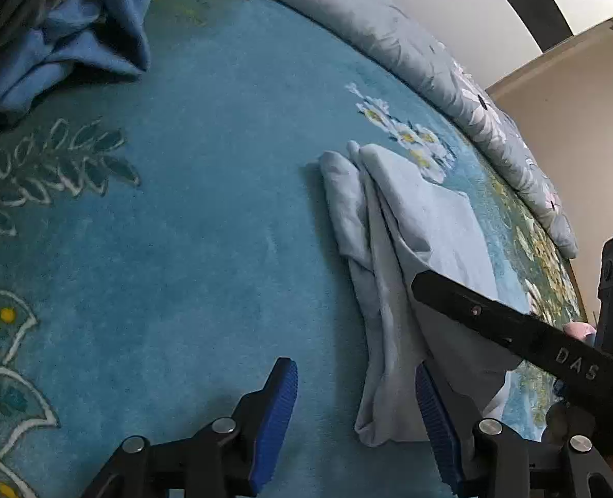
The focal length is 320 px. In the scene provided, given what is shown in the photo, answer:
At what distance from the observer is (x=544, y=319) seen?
1.503ft

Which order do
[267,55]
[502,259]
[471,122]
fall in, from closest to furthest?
[267,55] → [502,259] → [471,122]

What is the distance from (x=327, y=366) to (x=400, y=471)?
0.087 metres

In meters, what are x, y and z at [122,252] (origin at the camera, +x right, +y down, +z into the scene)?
(-0.086, -0.001, 0.130)

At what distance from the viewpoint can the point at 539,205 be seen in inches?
29.69

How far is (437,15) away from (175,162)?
1869mm

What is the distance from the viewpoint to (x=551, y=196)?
0.824 meters

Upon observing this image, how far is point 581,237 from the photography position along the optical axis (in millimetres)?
1747

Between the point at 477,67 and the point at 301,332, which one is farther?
the point at 477,67

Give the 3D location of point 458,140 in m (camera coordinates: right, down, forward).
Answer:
(0.302, -0.230, 0.568)

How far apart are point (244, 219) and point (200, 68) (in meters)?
0.151

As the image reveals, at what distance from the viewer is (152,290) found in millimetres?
132

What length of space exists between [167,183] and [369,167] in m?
0.148

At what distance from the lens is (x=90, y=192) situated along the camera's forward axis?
5.16 inches

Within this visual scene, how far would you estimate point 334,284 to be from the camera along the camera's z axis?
0.199 m

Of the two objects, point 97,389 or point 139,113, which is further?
point 139,113

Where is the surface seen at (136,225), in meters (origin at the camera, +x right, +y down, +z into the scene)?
(-0.085, -0.013, 0.140)

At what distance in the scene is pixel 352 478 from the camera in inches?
5.46

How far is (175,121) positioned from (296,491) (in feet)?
0.735

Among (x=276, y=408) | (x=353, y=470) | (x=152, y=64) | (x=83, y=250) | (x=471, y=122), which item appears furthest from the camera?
(x=471, y=122)

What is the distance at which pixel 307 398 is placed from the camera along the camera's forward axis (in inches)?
5.94

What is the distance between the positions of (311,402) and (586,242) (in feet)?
8.564

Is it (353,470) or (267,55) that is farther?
(267,55)
